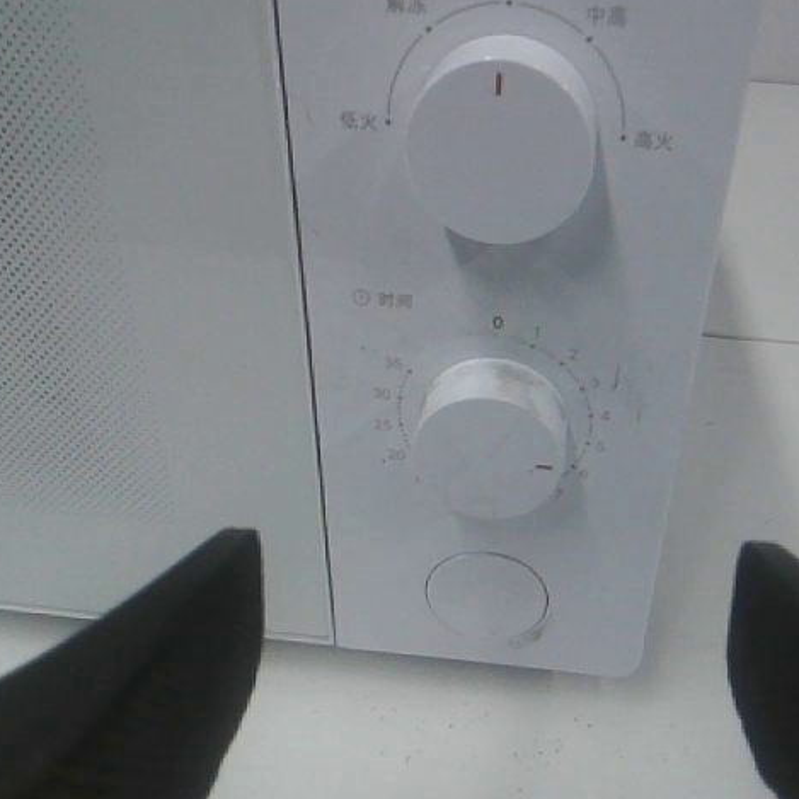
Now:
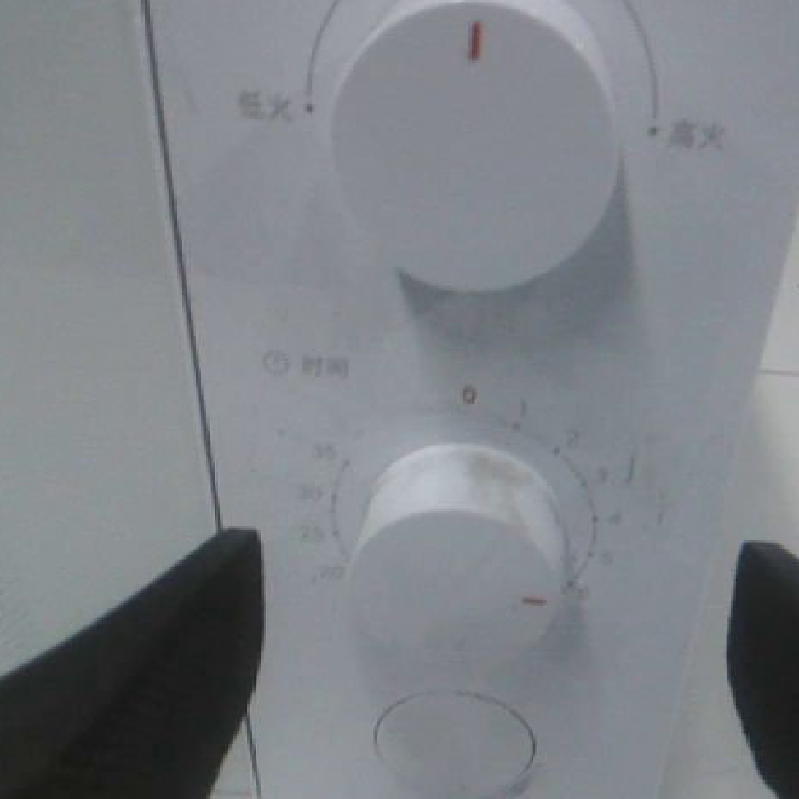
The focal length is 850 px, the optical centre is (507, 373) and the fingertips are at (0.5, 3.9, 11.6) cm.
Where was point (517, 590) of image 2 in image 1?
[532, 458]
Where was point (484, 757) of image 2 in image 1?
[509, 607]
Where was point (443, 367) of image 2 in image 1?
[480, 301]
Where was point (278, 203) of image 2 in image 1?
[366, 185]
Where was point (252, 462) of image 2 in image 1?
[342, 371]
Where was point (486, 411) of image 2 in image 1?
[510, 334]
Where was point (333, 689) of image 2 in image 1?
[395, 548]
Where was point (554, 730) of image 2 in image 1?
[562, 585]
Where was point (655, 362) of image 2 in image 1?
[631, 300]
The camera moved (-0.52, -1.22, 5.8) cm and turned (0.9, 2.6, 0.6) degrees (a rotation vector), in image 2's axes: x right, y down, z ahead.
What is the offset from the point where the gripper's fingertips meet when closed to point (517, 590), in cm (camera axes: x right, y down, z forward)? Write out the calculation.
Match in image 1: (532, 458)
Lens distortion: small
Corrected for the turn = (532, 458) rotated by (-0.9, -2.6, -0.6) degrees = (494, 471)
Shift in y = 471 - 590 = -119 px
Pixels from centre = 471 - 373 = 98 px
Depth = (focal length * move down - pixels from centre * move ahead) / shift = (850 * (-1.22) - 98 * 5.8) / (-119) = (-1037 - 568.4) / (-119) = -1605.4 / (-119) = 13.5 cm
Right of the camera = (x - centre x) * depth / focal length = (517 - 507) * 13.5 / 850 = 0.2 cm
Down from the camera = (y - centre y) * depth / focal length = (590 - 373) * 13.5 / 850 = 3.4 cm
Offset = (right, down, depth) - fingertips = (0.2, 3.4, 13.5) - (0.5, 3.9, 11.6) = (-0.3, -0.5, 1.9) cm
Between the fingers? no
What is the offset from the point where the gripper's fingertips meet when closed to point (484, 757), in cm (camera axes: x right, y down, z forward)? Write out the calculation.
Match in image 1: (509, 607)
Lens distortion: small
Corrected for the turn = (509, 607) rotated by (-0.9, -2.6, -0.6) degrees = (473, 622)
Shift in y = 622 - 757 = -135 px
Pixels from centre = 622 - 373 = 249 px
Depth = (focal length * move down - pixels from centre * move ahead) / shift = (850 * (-1.22) - 249 * 5.8) / (-135) = (-1037 - 1444.2) / (-135) = -2481.2 / (-135) = 18.4 cm
Right of the camera = (x - centre x) * depth / focal length = (484 - 507) * 18.4 / 850 = -0.5 cm
Down from the camera = (y - centre y) * depth / focal length = (757 - 373) * 18.4 / 850 = 8.3 cm
Offset = (right, down, depth) - fingertips = (-0.5, 8.3, 18.4) - (0.5, 3.9, 11.6) = (-1.0, 4.4, 6.8) cm
Between the fingers? no
